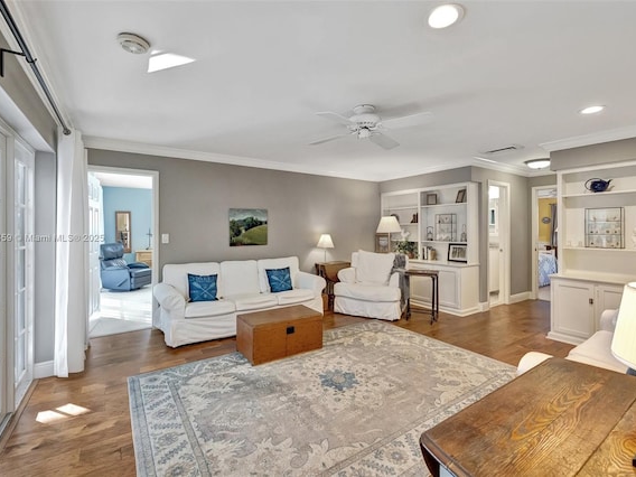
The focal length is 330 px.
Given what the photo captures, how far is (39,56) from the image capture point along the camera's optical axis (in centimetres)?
205

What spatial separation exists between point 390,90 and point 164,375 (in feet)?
10.2

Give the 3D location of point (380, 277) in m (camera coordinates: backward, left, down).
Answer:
(-5.11, -0.97, 0.61)

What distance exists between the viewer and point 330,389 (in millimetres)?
2669

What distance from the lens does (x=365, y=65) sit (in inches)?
84.8

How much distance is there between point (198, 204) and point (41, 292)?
6.75 feet

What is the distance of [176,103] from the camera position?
284 cm

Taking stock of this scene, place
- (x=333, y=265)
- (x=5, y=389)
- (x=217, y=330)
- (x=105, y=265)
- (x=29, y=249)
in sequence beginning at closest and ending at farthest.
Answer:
(x=5, y=389) < (x=29, y=249) < (x=217, y=330) < (x=333, y=265) < (x=105, y=265)

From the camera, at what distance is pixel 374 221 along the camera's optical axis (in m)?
6.57

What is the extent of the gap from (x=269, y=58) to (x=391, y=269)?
3653 millimetres

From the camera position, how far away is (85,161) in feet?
12.3

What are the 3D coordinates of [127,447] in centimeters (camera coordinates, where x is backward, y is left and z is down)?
(-200, 117, 128)

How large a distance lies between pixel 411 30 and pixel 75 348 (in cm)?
368

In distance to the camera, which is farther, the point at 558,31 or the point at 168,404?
the point at 168,404

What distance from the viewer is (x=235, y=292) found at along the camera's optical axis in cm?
453

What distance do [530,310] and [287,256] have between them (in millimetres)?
4031

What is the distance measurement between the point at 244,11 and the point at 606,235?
458cm

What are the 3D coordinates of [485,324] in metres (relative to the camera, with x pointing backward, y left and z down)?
(-4.54, -2.33, 1.19)

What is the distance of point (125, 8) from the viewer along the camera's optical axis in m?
1.63

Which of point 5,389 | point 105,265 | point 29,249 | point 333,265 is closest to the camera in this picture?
point 5,389

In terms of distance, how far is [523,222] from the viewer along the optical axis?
235 inches

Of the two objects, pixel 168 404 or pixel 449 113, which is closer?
pixel 168 404

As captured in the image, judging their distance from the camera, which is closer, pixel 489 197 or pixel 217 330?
pixel 217 330
